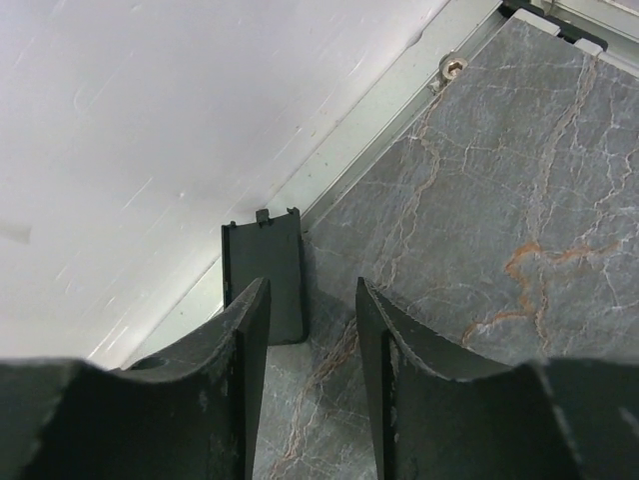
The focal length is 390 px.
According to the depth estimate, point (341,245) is 164 millimetres from the camera.
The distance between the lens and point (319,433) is 151 millimetres.
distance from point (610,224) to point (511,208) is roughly 30 millimetres
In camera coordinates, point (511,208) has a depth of 140 millimetres.
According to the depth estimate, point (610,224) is 127 millimetres from the camera.
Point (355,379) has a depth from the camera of 150 millimetres.
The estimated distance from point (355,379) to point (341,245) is 54 millimetres.
